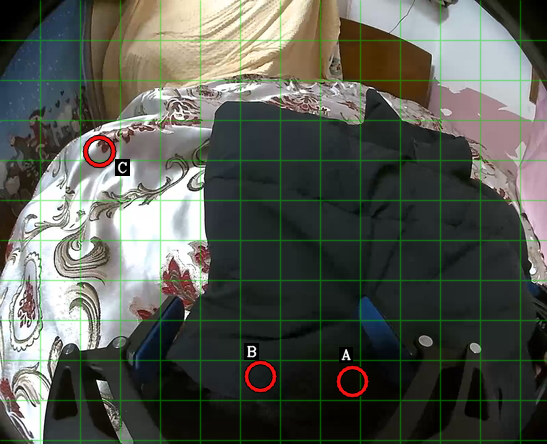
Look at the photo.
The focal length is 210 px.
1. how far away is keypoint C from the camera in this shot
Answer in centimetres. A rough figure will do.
15
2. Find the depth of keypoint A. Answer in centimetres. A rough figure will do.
7
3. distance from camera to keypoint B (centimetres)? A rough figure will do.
7
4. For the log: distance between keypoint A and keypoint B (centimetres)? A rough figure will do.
4
